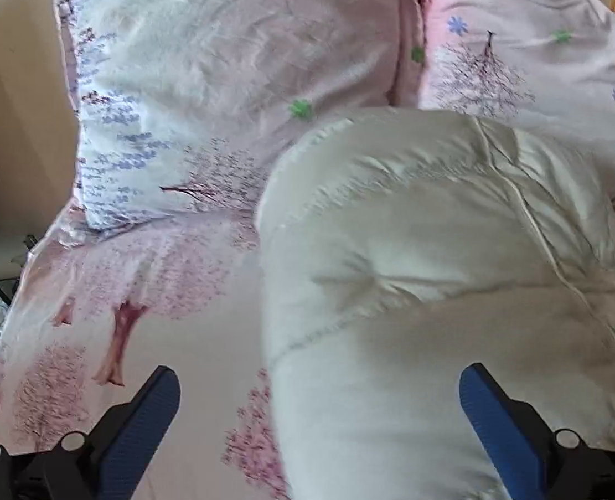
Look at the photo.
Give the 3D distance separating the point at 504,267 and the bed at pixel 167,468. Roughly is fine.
Approx. 0.28 meters.
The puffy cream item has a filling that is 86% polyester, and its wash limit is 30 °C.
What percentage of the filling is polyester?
The filling is 86% polyester.
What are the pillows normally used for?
Resting the head while sleeping
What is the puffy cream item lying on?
It is lying on a bed with a pale pink, tree-patterned sheet.
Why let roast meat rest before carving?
Resting helps the meat keep its juices when it is cut.
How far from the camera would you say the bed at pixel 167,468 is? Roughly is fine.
Approx. 0.21 meters.
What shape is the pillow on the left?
Roughly rectangular
